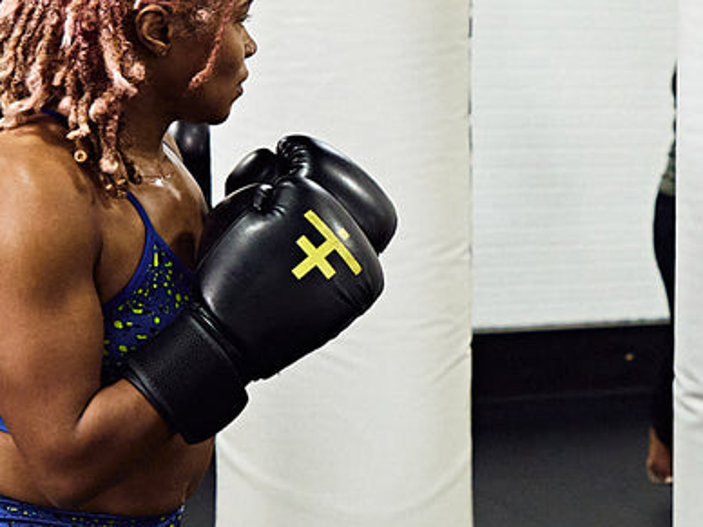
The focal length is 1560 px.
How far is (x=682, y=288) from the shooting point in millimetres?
2190

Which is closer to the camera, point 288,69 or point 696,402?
point 696,402

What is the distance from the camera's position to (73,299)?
166 centimetres

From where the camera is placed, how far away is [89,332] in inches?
66.1

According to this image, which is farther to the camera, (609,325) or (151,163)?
(609,325)

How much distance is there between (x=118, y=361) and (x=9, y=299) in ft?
0.60

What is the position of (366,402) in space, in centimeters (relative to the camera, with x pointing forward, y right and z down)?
(294, 3, 26)

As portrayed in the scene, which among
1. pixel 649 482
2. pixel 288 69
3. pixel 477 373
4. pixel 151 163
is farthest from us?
pixel 477 373

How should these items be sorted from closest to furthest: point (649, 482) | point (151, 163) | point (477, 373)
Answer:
point (151, 163)
point (649, 482)
point (477, 373)

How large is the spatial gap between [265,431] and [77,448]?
4.29ft

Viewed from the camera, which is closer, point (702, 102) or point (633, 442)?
point (702, 102)

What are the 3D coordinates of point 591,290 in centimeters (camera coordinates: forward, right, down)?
(627, 97, 11)

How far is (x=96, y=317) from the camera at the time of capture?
5.54 feet

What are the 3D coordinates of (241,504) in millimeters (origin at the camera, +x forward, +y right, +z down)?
(3044, -207, 462)

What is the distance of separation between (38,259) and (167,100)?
12.5 inches

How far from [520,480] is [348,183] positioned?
3.17 metres

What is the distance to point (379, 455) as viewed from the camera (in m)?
2.96

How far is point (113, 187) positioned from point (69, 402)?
251 mm

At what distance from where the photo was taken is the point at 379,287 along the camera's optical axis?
6.16 feet

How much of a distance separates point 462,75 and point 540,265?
3.24 meters

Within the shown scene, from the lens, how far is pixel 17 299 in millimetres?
1626

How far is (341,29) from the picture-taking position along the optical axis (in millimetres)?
2852

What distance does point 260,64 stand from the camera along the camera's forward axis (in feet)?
9.59
